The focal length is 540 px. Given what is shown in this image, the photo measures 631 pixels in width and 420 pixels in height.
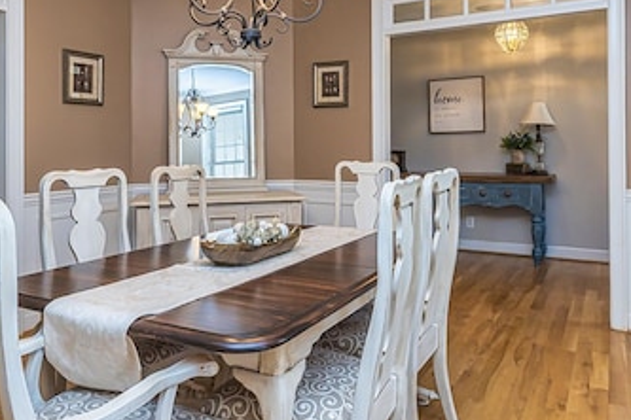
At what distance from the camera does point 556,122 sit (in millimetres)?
5420

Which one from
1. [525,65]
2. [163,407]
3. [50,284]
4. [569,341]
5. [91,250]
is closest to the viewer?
[163,407]

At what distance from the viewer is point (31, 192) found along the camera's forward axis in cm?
359

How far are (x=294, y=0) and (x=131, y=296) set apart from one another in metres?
3.40

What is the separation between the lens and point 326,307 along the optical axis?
4.95 feet

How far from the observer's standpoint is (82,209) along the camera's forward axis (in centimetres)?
240

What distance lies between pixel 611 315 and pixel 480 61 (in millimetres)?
3167

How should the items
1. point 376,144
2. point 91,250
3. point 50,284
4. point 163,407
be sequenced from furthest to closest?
point 376,144, point 91,250, point 50,284, point 163,407

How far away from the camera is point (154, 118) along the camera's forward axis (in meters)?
4.26

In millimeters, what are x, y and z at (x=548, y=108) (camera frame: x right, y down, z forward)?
(2374, -1045, 5439)

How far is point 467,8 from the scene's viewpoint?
373 cm

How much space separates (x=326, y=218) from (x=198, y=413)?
3.06m

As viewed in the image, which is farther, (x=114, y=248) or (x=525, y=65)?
(x=525, y=65)

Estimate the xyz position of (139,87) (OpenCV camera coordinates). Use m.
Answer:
(-1.38, -0.97, 4.19)

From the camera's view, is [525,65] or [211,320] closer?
[211,320]

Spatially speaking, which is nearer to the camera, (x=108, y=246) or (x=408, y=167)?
(x=108, y=246)

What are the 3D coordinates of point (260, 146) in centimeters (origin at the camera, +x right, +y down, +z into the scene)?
(-45, -54, 446)

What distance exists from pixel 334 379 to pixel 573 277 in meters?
3.83

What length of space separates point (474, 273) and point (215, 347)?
409 centimetres

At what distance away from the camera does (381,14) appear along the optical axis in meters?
4.05

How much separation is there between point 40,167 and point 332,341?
2564 mm

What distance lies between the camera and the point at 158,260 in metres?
2.11

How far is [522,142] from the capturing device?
5.46m
